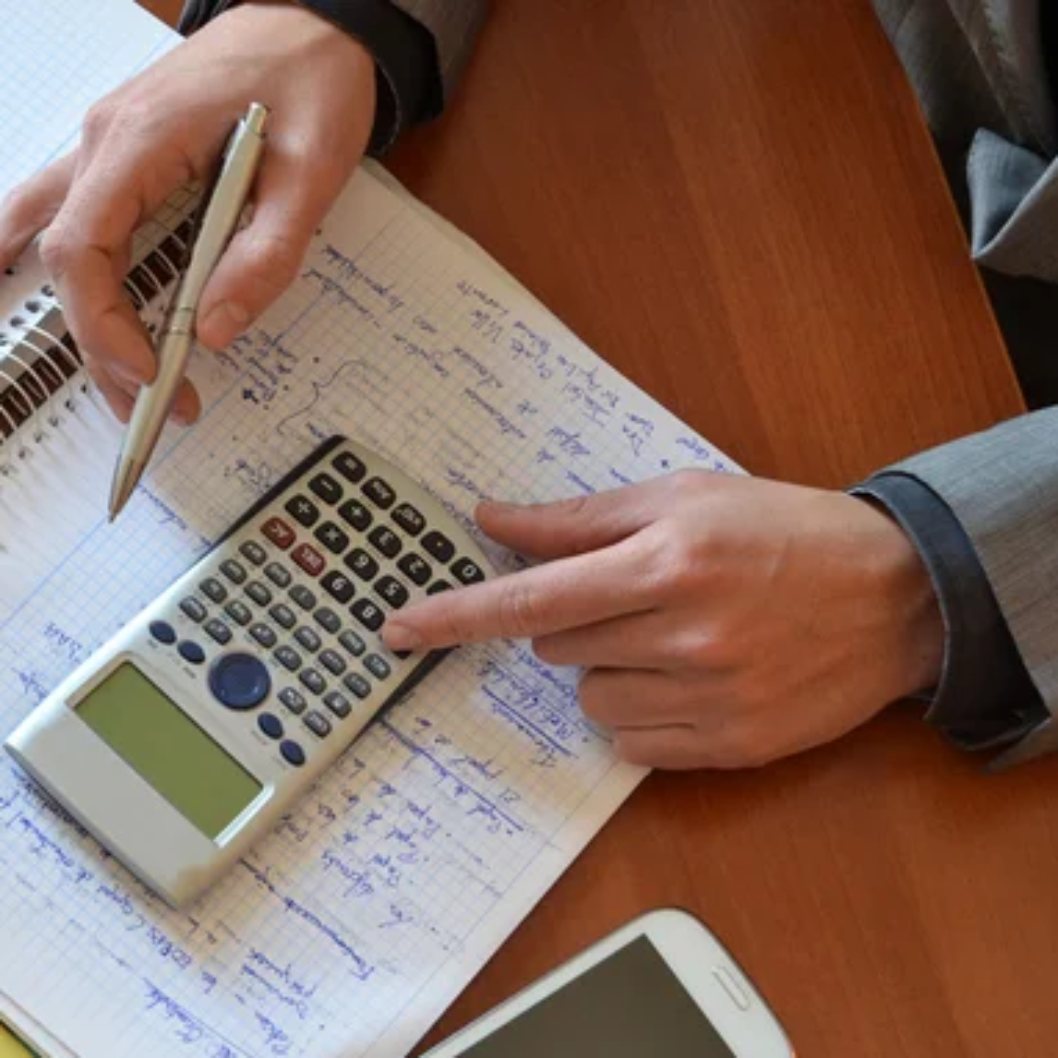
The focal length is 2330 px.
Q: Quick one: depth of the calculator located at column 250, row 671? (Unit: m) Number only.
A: 0.730
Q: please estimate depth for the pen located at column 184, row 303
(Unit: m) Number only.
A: 0.723
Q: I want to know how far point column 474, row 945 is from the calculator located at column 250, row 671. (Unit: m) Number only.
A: 0.110
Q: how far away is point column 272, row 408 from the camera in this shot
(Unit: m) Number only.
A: 0.769
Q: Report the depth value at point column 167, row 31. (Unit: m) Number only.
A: 0.792
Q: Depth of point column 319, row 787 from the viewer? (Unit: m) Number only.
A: 0.734
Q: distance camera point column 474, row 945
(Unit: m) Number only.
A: 0.722
